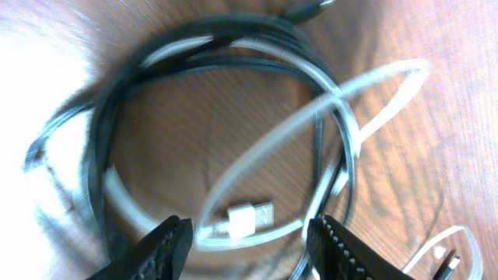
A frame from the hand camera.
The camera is 10.5 cm above the tabletop.
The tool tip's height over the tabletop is 3.5 cm.
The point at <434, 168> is 0.0 cm above the tabletop.
